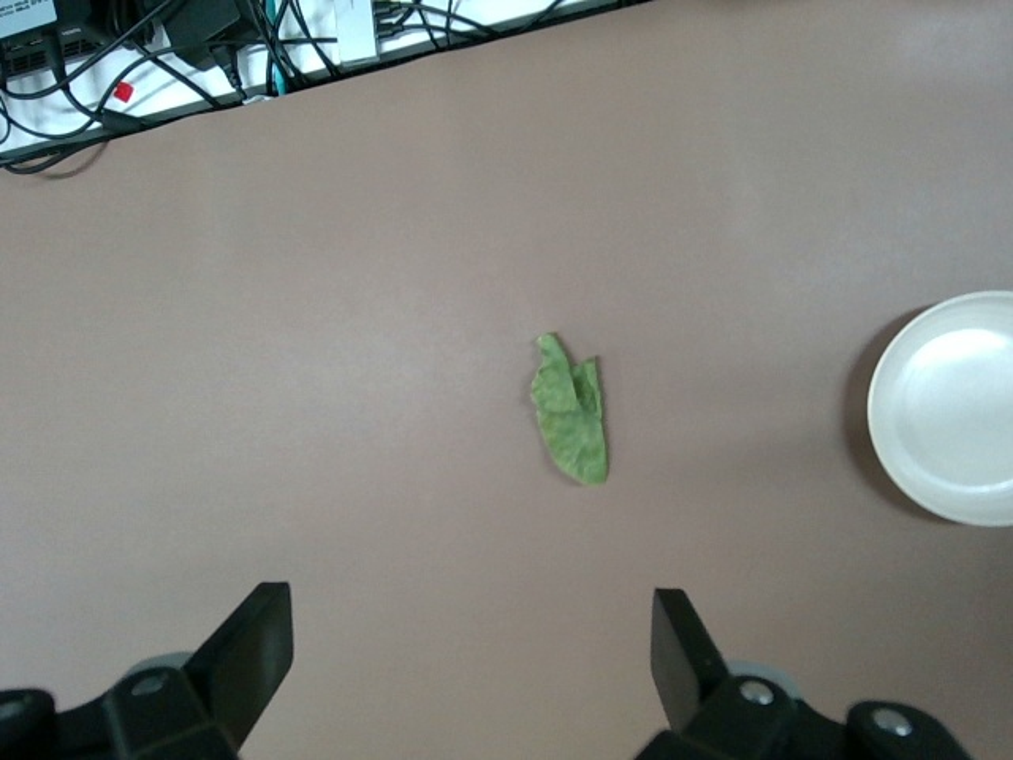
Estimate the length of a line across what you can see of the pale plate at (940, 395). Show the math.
Real size ≈ 18.1 cm
Opposite edges: (940, 304), (940, 515)
Size in pixels = 515 - 304 = 211 px
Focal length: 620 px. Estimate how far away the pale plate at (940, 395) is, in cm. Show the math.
Depth = focal length × real size / size in pixels = 620 × 18.1 / 211 = 53.2 cm
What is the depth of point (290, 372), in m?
0.619
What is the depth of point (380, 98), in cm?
60.2
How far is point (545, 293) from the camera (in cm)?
58.5
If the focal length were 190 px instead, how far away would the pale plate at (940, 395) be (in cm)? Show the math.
Depth = focal length × real size / size in pixels = 190 × 18.1 / 211 = 16.3 cm
